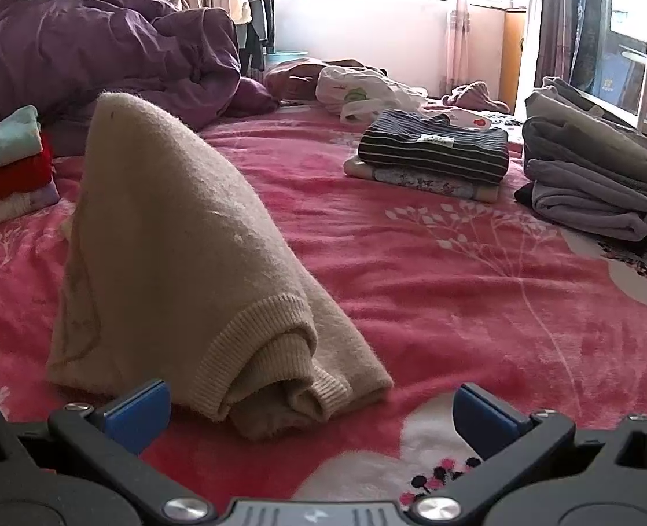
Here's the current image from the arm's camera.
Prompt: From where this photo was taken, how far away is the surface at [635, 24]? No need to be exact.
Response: Approximately 1.33 m.

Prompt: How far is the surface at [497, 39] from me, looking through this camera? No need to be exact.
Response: Approximately 3.03 m.

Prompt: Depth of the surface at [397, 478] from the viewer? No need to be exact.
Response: Approximately 0.24 m.

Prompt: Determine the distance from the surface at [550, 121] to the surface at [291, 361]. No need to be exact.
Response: Approximately 0.53 m.

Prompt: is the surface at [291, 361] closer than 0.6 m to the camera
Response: Yes.

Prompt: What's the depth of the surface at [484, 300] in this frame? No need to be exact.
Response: Approximately 0.38 m.

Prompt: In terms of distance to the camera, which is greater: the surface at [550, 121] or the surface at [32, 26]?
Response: The surface at [32, 26].

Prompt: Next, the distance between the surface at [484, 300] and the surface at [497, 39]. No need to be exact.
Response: Approximately 3.51 m.

